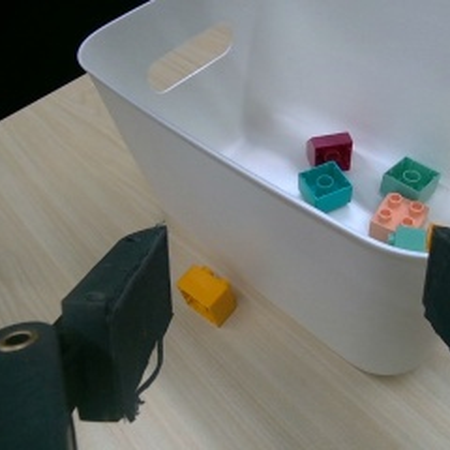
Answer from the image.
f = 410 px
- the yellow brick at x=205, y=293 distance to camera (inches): 10.4
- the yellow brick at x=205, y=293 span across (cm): 4.1
